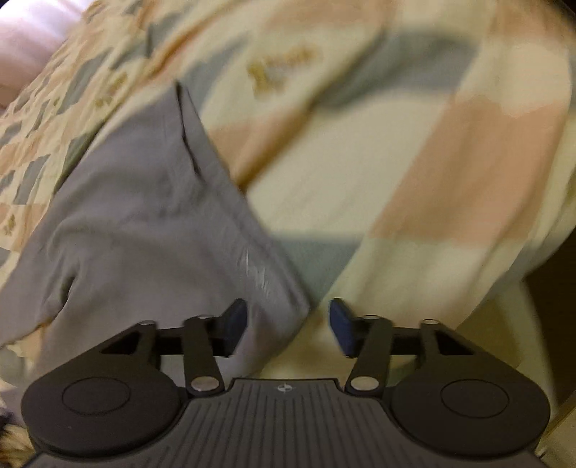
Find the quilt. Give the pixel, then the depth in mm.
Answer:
[450,180], 161 mm

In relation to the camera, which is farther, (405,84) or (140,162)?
(140,162)

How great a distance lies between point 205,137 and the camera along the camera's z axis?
0.748ft

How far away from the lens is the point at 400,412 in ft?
0.153

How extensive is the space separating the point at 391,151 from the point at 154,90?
12.56 inches

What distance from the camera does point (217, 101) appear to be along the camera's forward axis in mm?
232

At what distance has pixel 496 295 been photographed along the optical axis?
166mm

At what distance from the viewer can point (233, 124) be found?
0.732ft

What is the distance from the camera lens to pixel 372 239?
0.564ft

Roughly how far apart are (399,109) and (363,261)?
127 mm

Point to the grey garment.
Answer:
[144,216]

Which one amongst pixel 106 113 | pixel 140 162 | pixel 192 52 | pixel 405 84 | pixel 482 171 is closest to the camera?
pixel 482 171

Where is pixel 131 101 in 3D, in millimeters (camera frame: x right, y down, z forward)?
(-228, -209, 310)

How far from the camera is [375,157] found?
181 millimetres

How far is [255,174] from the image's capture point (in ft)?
0.714

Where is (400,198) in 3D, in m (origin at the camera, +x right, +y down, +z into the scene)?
(0.078, -0.030, 0.169)

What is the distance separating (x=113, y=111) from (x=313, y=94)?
1.075 ft

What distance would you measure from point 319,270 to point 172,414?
5.64 inches

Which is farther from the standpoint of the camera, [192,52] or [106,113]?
[106,113]
